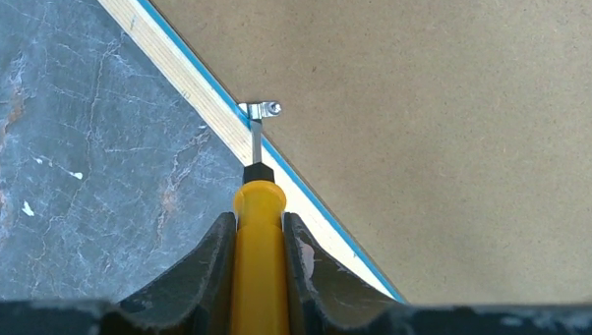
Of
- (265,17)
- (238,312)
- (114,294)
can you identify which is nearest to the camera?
(238,312)

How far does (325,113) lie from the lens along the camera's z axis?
20.5 centimetres

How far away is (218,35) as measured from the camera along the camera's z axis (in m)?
0.193

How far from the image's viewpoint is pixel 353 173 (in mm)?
217

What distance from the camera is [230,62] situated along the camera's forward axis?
19.8cm

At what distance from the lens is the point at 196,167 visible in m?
0.234

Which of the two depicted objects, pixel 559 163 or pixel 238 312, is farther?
pixel 559 163

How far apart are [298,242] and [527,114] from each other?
141 mm

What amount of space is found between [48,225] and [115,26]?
0.139m

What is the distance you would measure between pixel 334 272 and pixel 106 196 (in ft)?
0.644

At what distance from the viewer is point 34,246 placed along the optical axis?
26.8 centimetres

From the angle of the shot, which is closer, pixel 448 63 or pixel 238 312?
pixel 238 312

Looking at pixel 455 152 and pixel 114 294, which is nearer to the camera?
pixel 455 152

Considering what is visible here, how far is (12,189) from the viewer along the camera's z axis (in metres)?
0.251

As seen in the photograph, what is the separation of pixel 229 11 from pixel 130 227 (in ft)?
0.477

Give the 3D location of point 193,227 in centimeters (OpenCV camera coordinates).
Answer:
(-6.2, 3.6, 25.1)

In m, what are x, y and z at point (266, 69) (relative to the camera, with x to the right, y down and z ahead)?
(-0.014, -0.046, 0.198)

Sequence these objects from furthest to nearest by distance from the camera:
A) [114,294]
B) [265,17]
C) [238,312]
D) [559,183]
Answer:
1. [114,294]
2. [559,183]
3. [265,17]
4. [238,312]

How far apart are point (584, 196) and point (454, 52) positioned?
3.83 inches

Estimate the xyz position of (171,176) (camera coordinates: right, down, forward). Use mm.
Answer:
(-71, 5, 238)

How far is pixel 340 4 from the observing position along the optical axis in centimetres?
18.4

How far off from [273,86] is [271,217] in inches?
3.48

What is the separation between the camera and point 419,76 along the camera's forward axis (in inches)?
7.64
